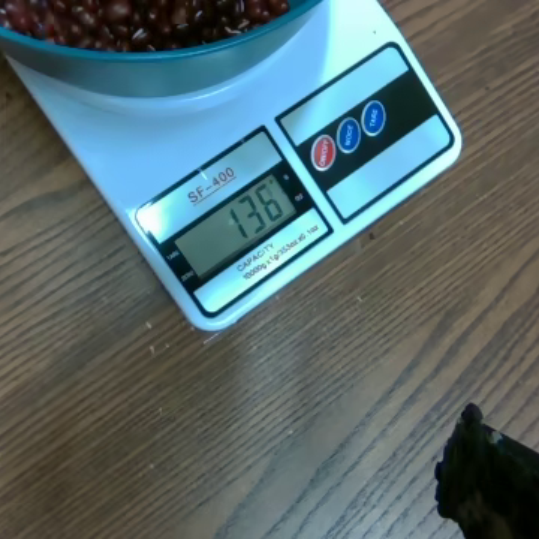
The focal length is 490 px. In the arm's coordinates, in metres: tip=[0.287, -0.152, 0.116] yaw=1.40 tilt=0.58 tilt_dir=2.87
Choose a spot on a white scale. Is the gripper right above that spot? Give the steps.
White scale: pixel (387, 135)
Where the gripper would land: (201, 378)
Error right in the picture ≈ 0.081 m
Error up in the picture ≈ 0.110 m
Picture right, in the arm's axes = (cos(yaw), sin(yaw)) = (cos(1.40), sin(1.40)) = (0.170, 0.985)
Picture up, in the arm's axes = (-sin(yaw), cos(yaw)) = (-0.985, 0.170)
Move = error right × picture right + error up × picture up = 0.081 × (0.170, 0.985) + 0.110 × (-0.985, 0.170) = (-0.095, 0.098) m
New position = tip + move = (0.287, -0.152) + (-0.095, 0.098) = (0.192, -0.054) m
Length of the move = √((-0.095)² + 0.098²) = 0.136 m
Lined up (within 0.02 m)? 0.136 ≥ 0.02, so no
